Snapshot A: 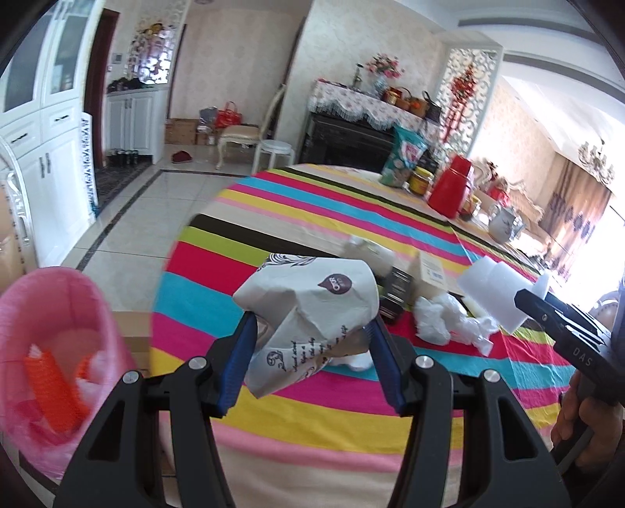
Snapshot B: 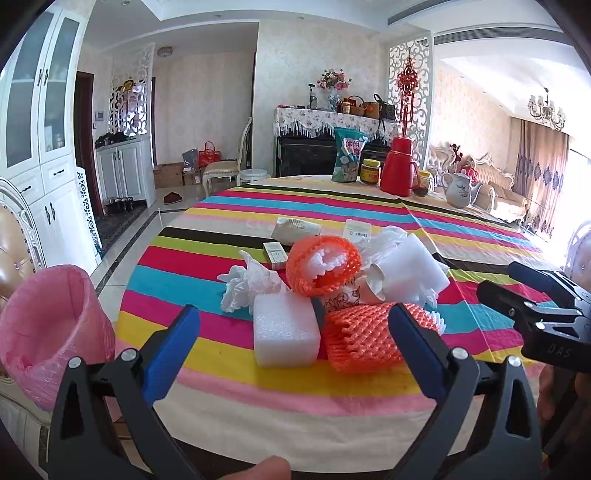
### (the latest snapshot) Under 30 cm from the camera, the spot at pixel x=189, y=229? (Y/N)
N

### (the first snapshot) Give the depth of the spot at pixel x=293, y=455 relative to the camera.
roughly 15.8 cm

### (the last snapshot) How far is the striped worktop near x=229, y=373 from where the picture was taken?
roughly 19.8 cm

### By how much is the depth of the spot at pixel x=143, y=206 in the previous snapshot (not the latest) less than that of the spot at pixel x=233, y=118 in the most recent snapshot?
182.8 cm

